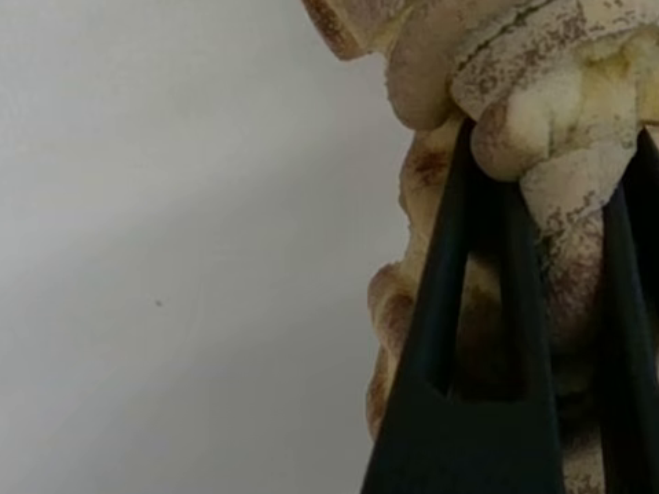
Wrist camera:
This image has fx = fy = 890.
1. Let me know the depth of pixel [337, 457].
roughly 20.7 centimetres
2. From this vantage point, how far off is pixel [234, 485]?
roughly 20.7 centimetres
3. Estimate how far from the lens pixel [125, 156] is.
roughly 19.3 centimetres
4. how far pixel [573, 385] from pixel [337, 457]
roughly 11.3 centimetres
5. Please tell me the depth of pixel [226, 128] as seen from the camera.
roughly 19.2 centimetres
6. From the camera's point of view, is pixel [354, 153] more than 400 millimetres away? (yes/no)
no
